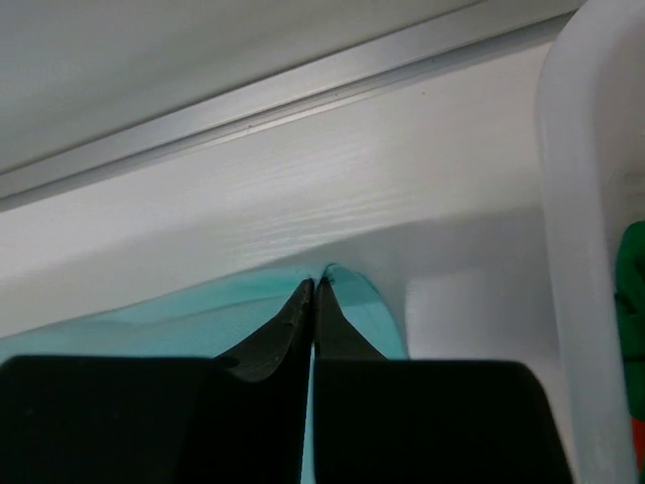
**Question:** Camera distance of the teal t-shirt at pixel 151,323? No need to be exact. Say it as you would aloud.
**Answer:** twelve inches

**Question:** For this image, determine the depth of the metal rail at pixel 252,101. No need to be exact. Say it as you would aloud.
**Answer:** eleven inches

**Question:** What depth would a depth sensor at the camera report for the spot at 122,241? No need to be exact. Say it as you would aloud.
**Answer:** twelve inches

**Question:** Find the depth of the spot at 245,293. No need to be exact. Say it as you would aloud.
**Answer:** ten inches

